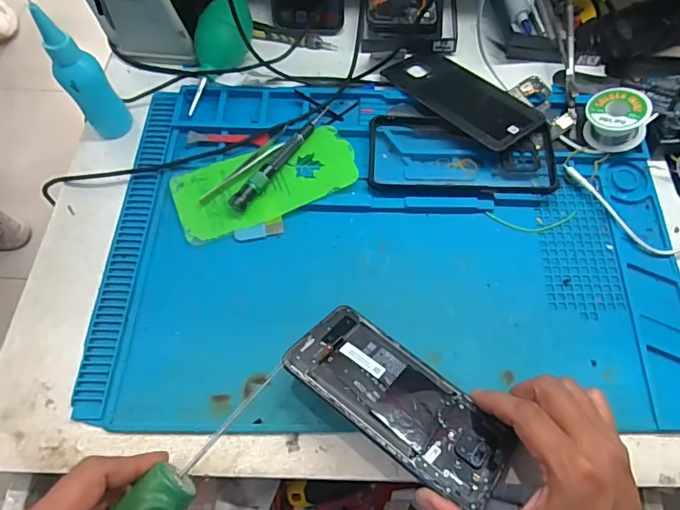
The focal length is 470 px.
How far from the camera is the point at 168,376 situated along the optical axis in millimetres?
368

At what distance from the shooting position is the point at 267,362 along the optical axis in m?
0.37

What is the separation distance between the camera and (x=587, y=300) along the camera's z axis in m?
0.38

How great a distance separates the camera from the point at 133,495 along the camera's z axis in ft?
0.98

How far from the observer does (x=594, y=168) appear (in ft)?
1.38

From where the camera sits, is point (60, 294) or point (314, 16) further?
point (314, 16)

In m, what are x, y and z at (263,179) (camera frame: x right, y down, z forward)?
(-0.065, -0.066, 0.423)

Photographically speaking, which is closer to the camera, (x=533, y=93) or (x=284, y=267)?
(x=284, y=267)

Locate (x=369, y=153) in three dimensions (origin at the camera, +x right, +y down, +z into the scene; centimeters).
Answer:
(2.8, -9.3, 43.2)

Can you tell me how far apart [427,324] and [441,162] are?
0.516ft

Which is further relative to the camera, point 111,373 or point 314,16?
point 314,16

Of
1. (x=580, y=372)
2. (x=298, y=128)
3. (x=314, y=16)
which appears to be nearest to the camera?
(x=580, y=372)

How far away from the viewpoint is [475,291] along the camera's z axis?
1.260 feet

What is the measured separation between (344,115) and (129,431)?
1.074 ft

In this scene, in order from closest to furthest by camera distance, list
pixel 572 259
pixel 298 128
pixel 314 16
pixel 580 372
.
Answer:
pixel 580 372 → pixel 572 259 → pixel 298 128 → pixel 314 16

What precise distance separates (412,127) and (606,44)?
238 millimetres

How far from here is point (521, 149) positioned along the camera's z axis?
1.425 ft

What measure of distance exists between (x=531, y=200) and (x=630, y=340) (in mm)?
146

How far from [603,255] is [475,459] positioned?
214 millimetres

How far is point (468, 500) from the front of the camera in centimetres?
28.4

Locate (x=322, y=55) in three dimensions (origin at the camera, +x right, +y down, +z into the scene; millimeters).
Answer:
(-16, -211, 507)

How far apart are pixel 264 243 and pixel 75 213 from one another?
0.546ft

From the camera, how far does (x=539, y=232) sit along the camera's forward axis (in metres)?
0.41
